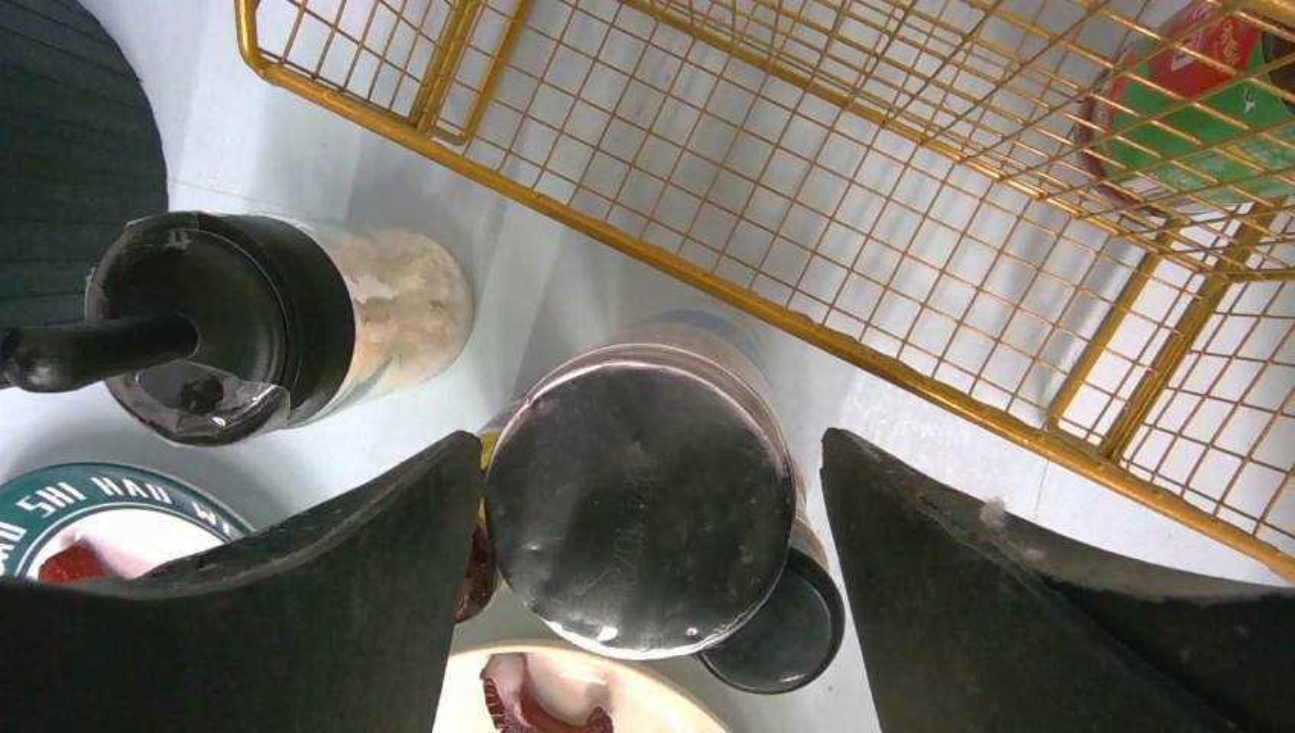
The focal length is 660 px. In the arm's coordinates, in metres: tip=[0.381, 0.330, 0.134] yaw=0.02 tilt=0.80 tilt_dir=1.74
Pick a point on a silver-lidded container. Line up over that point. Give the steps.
Silver-lidded container: at (640, 487)
Spot straight below the gripper: (650, 444)
Gap right in the image ~ 0.003 m
Gap up in the image ~ -0.001 m
Image right, in the arm's axes = (cos(yaw), sin(yaw)) = (cos(0.02), sin(0.02)) = (1.000, 0.020)
Image up, in the arm's axes = (-sin(yaw), cos(yaw)) = (-0.020, 1.000)
Move = gap right * image right + gap up * image up = 0.003 * (1.000, 0.020) + (-0.001) * (-0.020, 1.000) = (0.003, -0.001) m
Target = tip + move = (0.381, 0.330) + (0.003, -0.001) = (0.384, 0.329) m
Distance to move = sqrt(0.003**2 + (-0.001)**2) = 0.003 m
Lined up to begin with (within 0.02 m)? 0.003 < 0.02, so yes
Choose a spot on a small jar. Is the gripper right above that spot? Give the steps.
Small jar: at (326, 309)
Spot straight below the gripper: (650, 444)
Gap right in the image ~ -0.089 m
Gap up in the image ~ 0.030 m
Image right, in the arm's axes = (cos(yaw), sin(yaw)) = (cos(0.02), sin(0.02)) = (1.000, 0.020)
Image up, in the arm's axes = (-sin(yaw), cos(yaw)) = (-0.020, 1.000)
Move = gap right * image right + gap up * image up = -0.089 * (1.000, 0.020) + 0.030 * (-0.020, 1.000) = (-0.090, 0.028) m
Target = tip + move = (0.381, 0.330) + (-0.090, 0.028) = (0.291, 0.358) m
Distance to move = sqrt((-0.090)**2 + 0.028**2) = 0.094 m
Lined up (within 0.02 m)? 0.094 >= 0.02, so no
